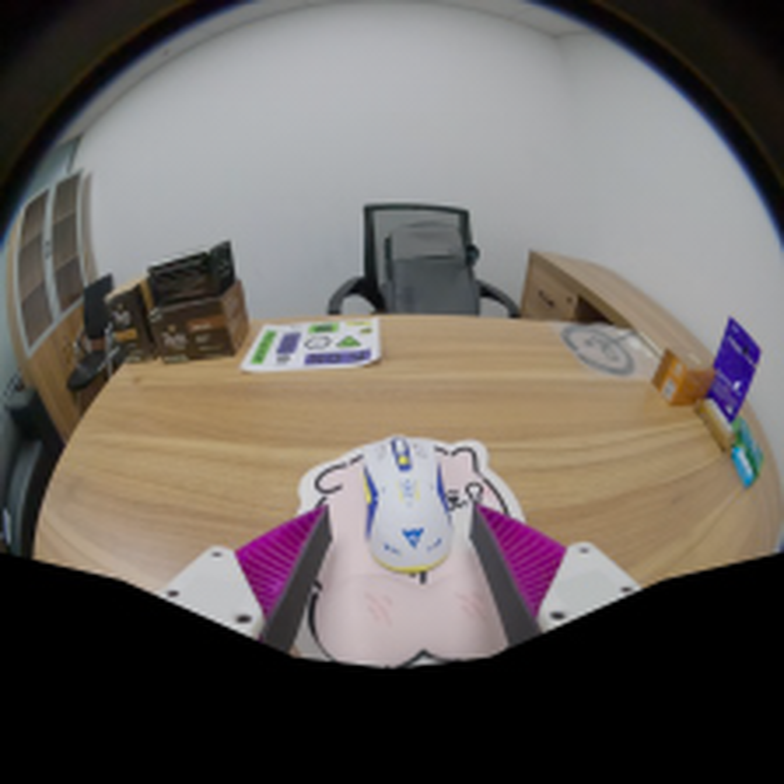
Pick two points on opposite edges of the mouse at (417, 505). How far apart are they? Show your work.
Actual span ~ 5.6 cm
Edge pixels: (369, 505), (446, 505)
Span in the image = 446 - 369 = 77 px
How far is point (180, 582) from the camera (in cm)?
6.6
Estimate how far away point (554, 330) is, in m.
0.52
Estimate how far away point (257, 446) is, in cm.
29.4
